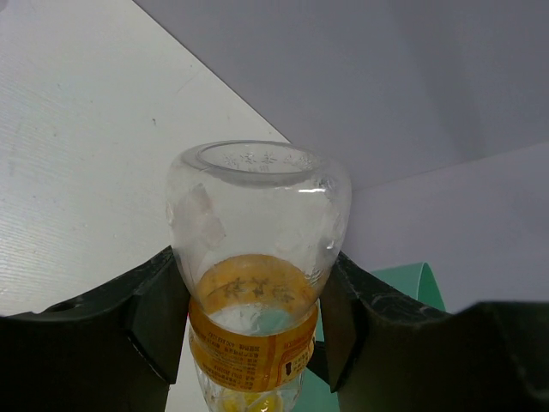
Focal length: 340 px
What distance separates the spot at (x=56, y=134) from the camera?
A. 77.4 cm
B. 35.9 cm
B. 35.9 cm
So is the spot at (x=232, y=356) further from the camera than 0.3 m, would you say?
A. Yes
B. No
B. No
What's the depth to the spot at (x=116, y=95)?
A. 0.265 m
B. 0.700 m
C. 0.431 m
C. 0.431 m
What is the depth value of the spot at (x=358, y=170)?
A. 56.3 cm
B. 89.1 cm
B. 89.1 cm
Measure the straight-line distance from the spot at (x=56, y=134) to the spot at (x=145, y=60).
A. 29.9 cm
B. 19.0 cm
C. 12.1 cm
B. 19.0 cm
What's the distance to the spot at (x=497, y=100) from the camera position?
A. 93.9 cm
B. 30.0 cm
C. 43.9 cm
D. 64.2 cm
D. 64.2 cm
